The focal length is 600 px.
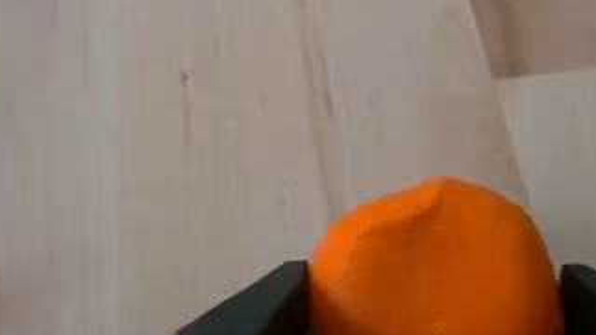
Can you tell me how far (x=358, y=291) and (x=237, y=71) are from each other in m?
0.080

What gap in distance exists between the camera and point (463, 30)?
0.499ft

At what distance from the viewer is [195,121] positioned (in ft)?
0.481

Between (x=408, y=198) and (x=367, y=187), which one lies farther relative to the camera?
(x=367, y=187)

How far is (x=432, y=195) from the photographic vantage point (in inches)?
3.61

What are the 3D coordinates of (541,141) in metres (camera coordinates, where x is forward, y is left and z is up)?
(0.136, -0.058, 0.006)

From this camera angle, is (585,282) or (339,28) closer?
(585,282)

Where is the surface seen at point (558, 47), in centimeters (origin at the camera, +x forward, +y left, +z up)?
(14.8, -6.7, 3.1)

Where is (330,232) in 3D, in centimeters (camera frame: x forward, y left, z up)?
(9.6, -0.5, -1.0)

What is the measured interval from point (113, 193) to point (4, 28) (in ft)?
0.185

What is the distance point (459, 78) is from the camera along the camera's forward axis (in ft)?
0.479

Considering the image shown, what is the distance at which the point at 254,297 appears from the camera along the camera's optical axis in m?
0.090

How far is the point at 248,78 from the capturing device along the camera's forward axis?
15.1 cm

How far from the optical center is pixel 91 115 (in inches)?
5.89

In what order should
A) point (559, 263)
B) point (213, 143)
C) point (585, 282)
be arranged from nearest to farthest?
point (585, 282) < point (559, 263) < point (213, 143)

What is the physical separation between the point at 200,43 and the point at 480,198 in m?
0.090

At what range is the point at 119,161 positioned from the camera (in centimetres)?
14.3

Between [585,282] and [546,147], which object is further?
[546,147]

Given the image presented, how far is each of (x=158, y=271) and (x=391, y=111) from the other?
64 millimetres

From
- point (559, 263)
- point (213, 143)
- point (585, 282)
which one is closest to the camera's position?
point (585, 282)

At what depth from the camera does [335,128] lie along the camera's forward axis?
0.143 m

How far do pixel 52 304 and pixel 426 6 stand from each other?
0.369ft
